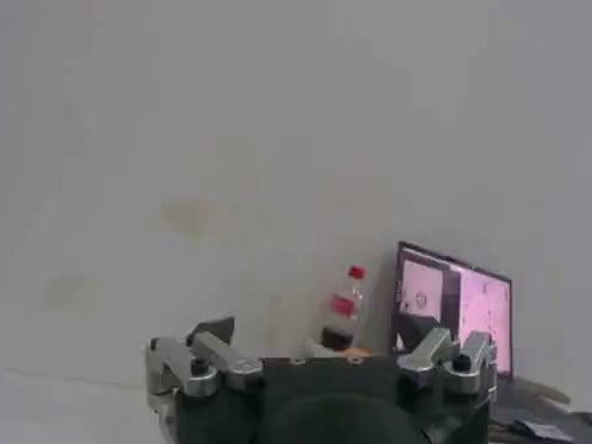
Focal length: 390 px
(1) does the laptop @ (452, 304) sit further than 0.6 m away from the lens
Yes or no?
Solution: yes
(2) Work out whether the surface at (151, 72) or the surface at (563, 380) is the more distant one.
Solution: the surface at (563, 380)
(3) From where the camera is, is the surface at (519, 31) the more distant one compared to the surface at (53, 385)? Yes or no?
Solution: yes
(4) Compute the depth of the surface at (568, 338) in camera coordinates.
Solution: 1.066 m
